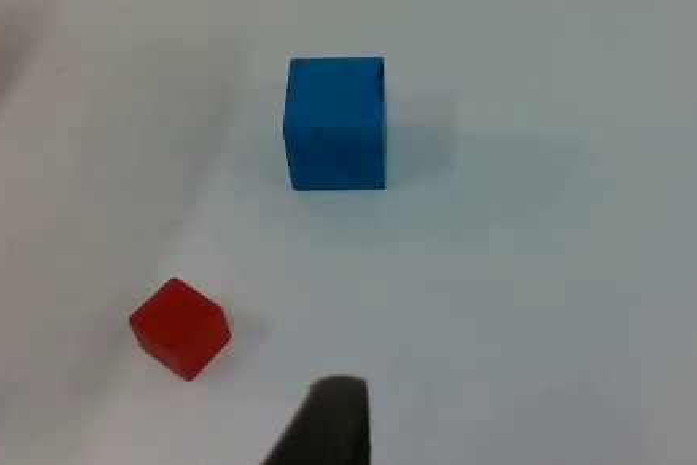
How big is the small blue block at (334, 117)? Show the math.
Actual size: about 6.8 cm
Endpoints: (334, 58), (334, 188)
Apparent size = 188 - 58 = 130 px
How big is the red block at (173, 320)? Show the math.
Actual size: about 3.9 cm
Endpoints: (149, 298), (212, 357)
Apparent size = sqrt((212 - 149)^2 + (357 - 298)^2) = 86 px
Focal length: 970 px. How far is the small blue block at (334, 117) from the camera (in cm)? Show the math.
Distance = focal length * actual size / apparent size = 970 * 6.8 / 130 = 50.7 cm
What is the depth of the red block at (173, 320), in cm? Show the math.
Distance = focal length * actual size / apparent size = 970 * 3.9 / 86 = 44.0 cm
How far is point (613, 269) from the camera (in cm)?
47.4
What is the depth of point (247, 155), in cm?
52.6
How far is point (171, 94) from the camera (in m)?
0.56
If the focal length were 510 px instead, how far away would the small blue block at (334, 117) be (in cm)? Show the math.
Distance = focal length * actual size / apparent size = 510 * 6.8 / 130 = 26.7 cm
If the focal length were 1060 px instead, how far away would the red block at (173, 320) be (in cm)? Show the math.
Distance = focal length * actual size / apparent size = 1060 * 3.9 / 86 = 48.1 cm
